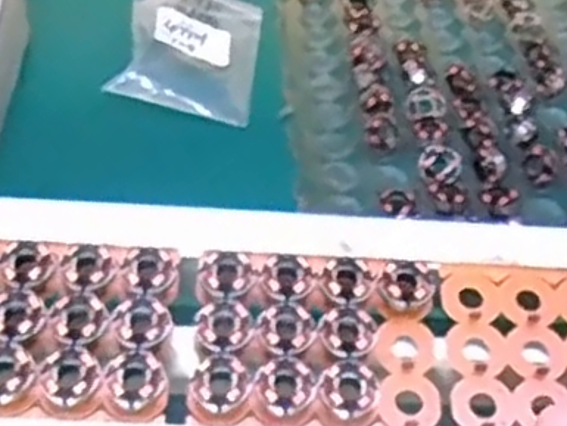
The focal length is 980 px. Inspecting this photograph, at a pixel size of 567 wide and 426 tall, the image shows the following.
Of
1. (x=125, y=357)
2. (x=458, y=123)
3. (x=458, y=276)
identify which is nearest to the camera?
(x=125, y=357)

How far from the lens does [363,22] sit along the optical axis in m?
0.661

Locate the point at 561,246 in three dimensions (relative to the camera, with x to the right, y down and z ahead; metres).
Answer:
(0.127, 0.015, 0.446)

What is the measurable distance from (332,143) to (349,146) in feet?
0.035

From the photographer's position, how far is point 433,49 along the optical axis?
654mm

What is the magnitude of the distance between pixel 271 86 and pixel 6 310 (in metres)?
0.277

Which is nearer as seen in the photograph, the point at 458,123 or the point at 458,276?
the point at 458,276

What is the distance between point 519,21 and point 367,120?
163mm

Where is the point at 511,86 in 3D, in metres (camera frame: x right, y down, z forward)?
(0.146, -0.081, 0.624)

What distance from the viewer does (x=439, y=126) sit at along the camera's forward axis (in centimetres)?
59.3

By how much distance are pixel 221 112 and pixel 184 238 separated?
6.98 inches

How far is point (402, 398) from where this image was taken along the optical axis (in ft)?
1.297

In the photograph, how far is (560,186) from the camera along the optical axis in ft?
1.855

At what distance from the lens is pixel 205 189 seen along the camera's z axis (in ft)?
1.854

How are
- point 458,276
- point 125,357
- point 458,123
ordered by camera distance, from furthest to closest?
point 458,123
point 458,276
point 125,357

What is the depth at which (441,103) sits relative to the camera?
1.997 feet

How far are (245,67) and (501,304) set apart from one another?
0.900ft

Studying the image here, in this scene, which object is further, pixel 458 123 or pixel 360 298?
pixel 458 123

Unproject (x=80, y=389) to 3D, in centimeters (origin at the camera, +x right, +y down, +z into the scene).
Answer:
(-7.9, 6.9, 37.9)

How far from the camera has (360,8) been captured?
0.672 meters

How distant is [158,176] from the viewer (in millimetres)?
566

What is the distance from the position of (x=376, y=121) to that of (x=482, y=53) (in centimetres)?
11.3
